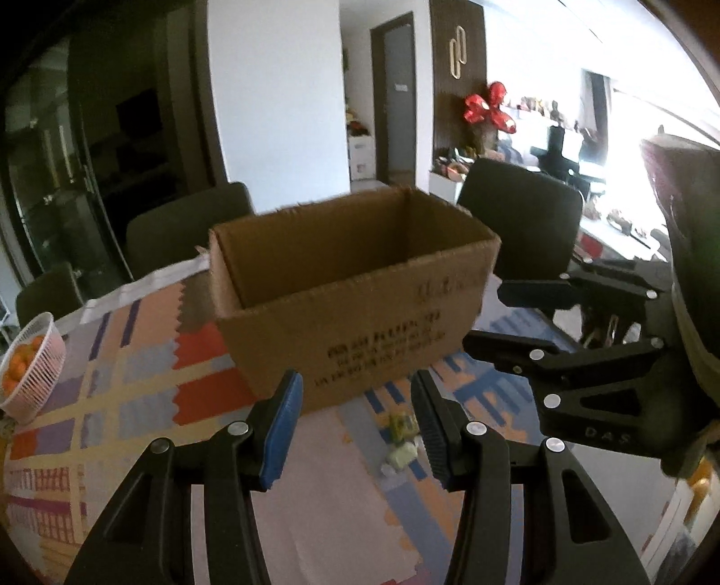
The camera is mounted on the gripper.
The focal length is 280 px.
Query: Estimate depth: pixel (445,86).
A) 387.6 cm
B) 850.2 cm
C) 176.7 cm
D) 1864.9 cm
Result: C)
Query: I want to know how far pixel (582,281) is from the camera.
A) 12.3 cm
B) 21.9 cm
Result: A)
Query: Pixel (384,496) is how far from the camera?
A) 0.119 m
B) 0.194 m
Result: B)
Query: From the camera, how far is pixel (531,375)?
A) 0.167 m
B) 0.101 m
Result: B)
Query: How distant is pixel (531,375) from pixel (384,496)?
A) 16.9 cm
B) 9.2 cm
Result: A)
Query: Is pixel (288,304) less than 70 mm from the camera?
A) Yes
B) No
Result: B)
